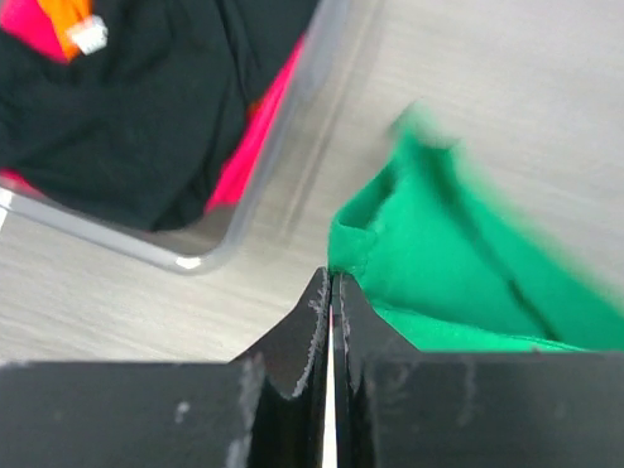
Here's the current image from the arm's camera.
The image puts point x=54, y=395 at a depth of 3.4 cm.
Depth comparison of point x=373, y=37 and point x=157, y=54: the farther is point x=373, y=37.
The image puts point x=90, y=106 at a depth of 42.0 cm.
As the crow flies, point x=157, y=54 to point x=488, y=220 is 32.4 cm.
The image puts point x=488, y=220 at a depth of 44.7 cm.
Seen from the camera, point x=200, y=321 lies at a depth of 47.1 cm.
